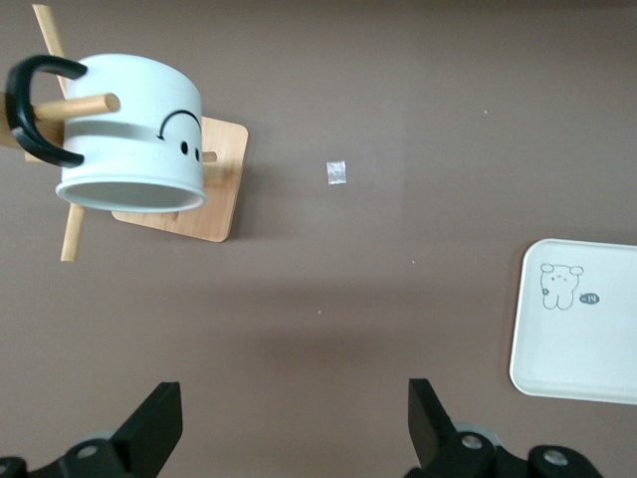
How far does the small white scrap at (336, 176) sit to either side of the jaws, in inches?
right by 1.2 inches
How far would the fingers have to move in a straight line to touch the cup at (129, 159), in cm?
roughly 17.1 centimeters
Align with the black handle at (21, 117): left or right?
left
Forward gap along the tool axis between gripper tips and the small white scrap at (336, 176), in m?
roughly 0.369 meters
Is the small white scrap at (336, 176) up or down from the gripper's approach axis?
up
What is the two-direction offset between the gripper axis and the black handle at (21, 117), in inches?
left by 5.9 inches / up by 4.9 inches
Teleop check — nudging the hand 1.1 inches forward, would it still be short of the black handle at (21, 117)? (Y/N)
Y
